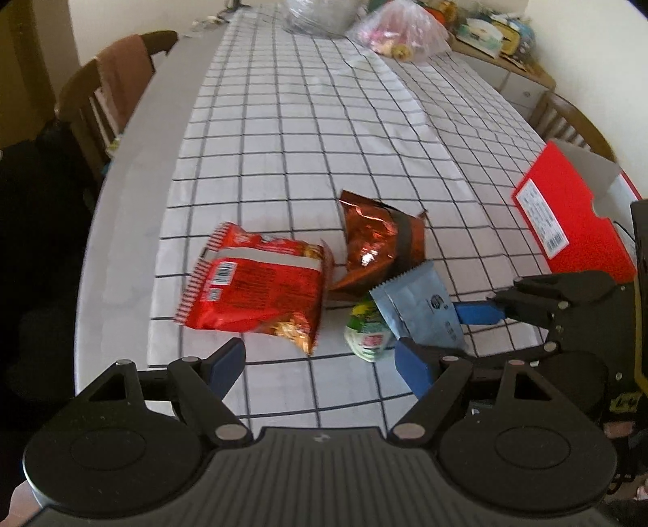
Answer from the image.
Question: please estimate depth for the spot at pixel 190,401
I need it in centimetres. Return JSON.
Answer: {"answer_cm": 6.9}

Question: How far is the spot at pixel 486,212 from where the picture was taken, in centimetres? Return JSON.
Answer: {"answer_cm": 32.8}

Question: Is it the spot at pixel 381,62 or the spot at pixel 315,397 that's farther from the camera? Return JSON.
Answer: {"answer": "spot at pixel 381,62"}

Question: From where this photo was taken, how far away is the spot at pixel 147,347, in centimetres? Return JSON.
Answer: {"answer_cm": 19.9}

